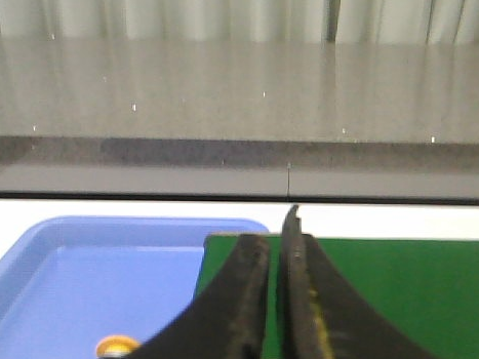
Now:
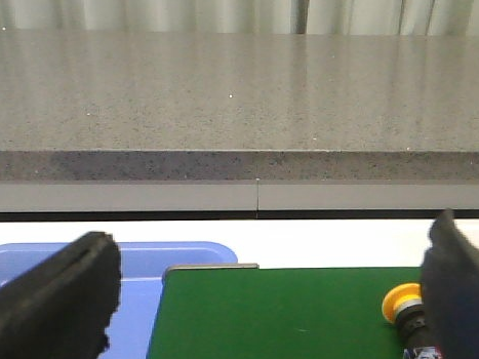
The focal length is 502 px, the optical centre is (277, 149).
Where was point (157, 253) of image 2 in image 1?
[196, 229]
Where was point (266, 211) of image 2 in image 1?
[296, 196]
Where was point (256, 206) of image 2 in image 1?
[287, 191]
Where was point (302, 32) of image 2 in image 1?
[332, 41]
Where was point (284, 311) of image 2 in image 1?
hidden
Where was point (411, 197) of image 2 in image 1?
[436, 187]
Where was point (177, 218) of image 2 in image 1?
[214, 204]
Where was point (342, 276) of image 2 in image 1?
[367, 245]
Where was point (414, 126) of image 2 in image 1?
[439, 121]
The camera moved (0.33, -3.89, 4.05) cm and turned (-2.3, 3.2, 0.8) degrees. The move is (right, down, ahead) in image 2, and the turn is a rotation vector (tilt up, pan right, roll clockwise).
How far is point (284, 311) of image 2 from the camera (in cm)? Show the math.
Same point in image 1: hidden, so can't triangulate
Depth by eye ≈ 38.1 cm
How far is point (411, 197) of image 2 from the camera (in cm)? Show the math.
Same point in image 1: (436, 187)
Lens distortion: small
Corrected for the turn = (436, 187) rotated by (2.3, -3.2, -0.8) degrees = (406, 164)
Disparity in y = 164 - 197 = -33 px
Pixels from centre = 164 - 149 = 15 px
Depth = (focal length * move down - pixels from centre * move ahead) / disparity = (502 * (-3.89) - 15 * 4.05) / (-33) = (-1952.78 - 60.75) / (-33) = -2013.53 / (-33) = 61.0 cm
